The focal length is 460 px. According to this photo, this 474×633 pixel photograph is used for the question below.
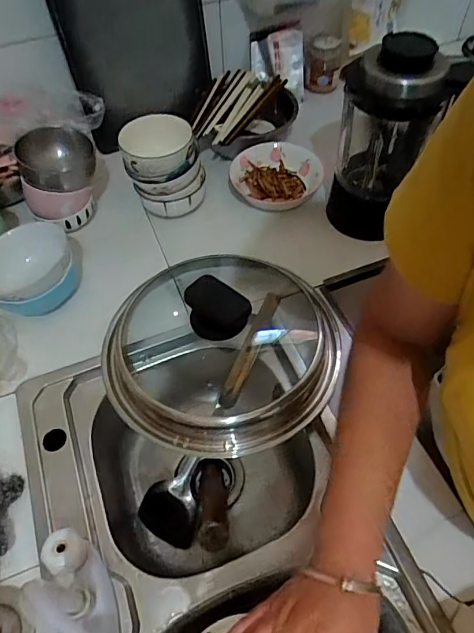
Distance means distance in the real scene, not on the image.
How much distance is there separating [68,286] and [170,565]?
443 mm

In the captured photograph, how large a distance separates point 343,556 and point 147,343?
41.1 centimetres

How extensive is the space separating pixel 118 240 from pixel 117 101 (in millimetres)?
343

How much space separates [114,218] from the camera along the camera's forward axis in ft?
2.706

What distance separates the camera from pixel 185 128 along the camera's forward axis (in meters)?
0.820

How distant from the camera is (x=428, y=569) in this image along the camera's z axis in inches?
20.59

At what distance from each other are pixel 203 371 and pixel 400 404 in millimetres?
433

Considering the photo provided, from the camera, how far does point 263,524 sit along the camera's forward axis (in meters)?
0.696

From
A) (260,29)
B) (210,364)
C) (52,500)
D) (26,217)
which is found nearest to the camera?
(52,500)

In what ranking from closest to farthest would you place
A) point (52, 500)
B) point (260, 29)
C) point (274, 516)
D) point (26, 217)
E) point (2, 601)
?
point (2, 601), point (52, 500), point (274, 516), point (26, 217), point (260, 29)

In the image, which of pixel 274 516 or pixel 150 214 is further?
pixel 150 214

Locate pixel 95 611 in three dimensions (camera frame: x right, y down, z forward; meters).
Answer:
(-0.148, 0.308, 0.480)

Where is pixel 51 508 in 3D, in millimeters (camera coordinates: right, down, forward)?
(-230, 238, 571)

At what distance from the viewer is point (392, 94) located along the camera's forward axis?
25.92 inches

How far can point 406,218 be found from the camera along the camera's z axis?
0.351m

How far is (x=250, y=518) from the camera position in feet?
2.310

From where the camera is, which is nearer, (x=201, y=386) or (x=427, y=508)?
(x=427, y=508)

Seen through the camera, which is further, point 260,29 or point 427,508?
point 260,29

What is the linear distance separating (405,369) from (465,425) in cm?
8.8

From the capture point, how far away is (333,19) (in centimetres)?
100.8

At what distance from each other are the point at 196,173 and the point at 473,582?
68.8cm

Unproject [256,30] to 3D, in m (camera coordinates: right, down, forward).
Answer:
(0.043, -0.627, 1.010)

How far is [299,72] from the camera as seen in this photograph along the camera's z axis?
3.466ft
